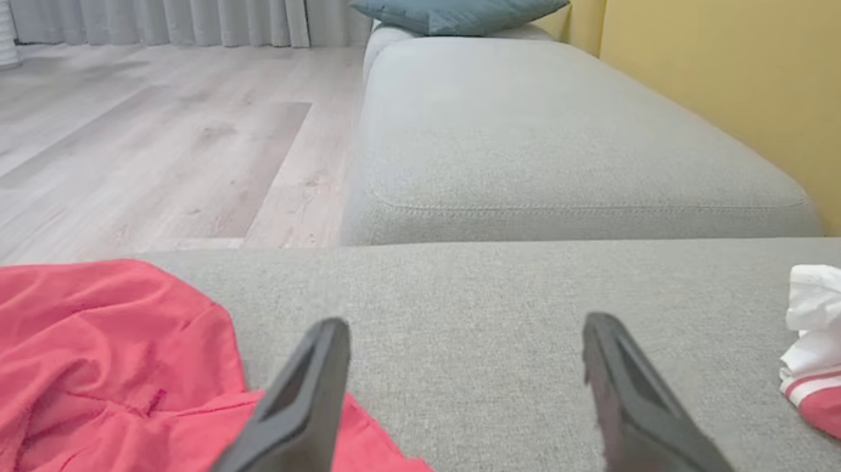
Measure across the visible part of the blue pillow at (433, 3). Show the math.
Real size ≈ 64.2 cm
Edges: (352, 3), (567, 3)
Size in the image = 567 − 352 = 215 px
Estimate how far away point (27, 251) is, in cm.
118.0
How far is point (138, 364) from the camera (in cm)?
27.5
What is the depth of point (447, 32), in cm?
155.9
